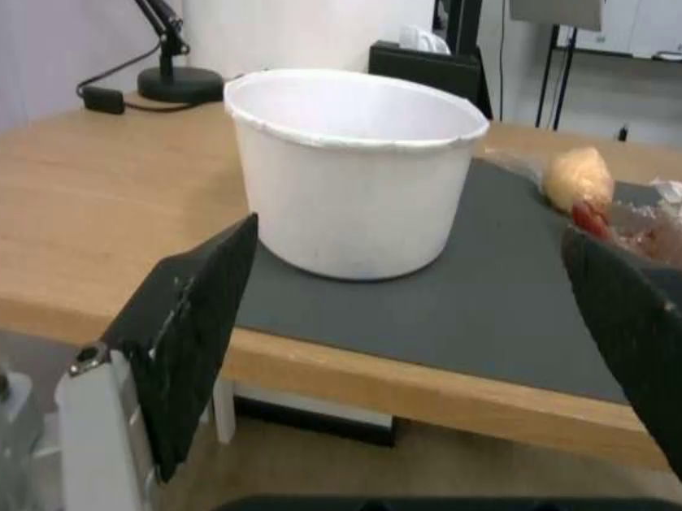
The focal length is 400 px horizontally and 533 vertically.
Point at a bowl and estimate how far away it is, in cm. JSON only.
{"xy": [354, 169], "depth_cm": 26.5}
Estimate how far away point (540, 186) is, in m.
0.51
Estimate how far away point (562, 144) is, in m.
0.71
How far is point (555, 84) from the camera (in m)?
2.78
